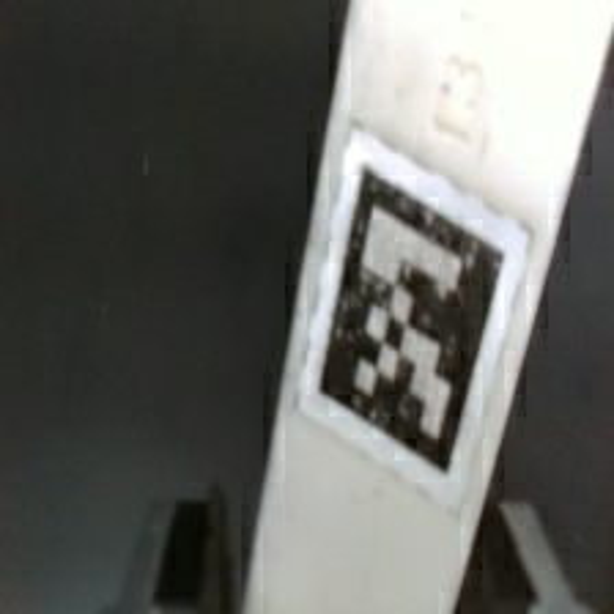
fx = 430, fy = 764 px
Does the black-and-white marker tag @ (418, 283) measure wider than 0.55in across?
yes
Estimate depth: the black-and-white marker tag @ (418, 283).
around 60mm
